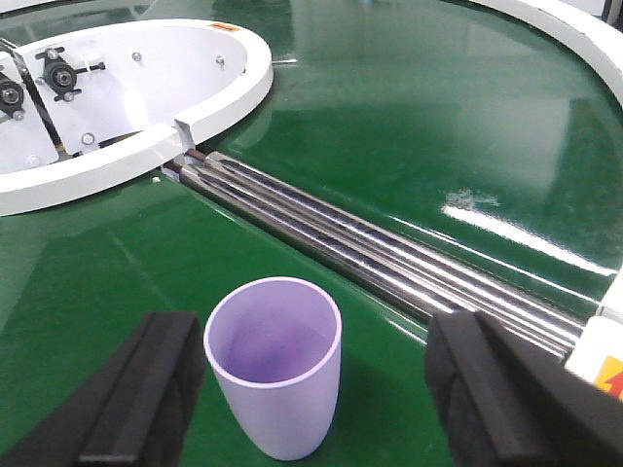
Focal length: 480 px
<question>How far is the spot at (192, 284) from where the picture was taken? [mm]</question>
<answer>447 mm</answer>
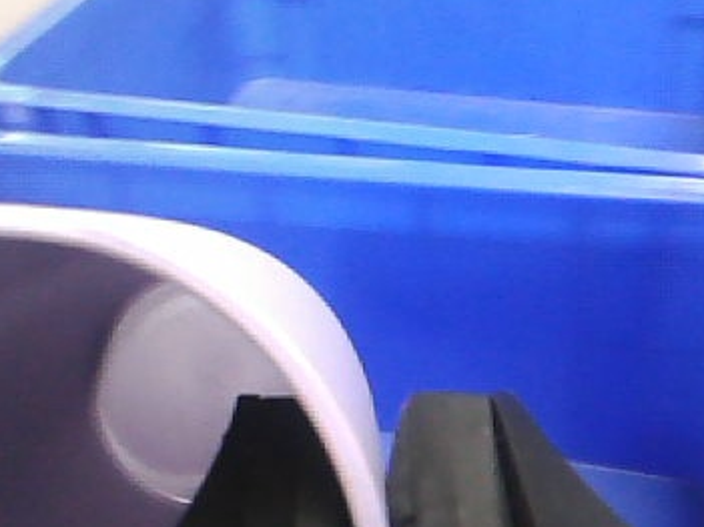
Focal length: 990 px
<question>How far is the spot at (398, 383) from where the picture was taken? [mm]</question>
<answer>468 mm</answer>
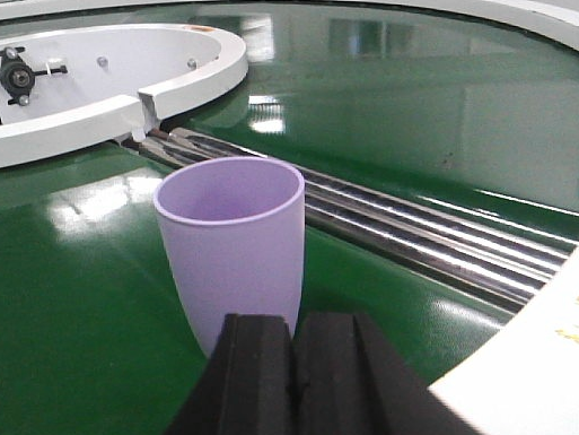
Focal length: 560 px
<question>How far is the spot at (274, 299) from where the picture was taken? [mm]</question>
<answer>283 mm</answer>
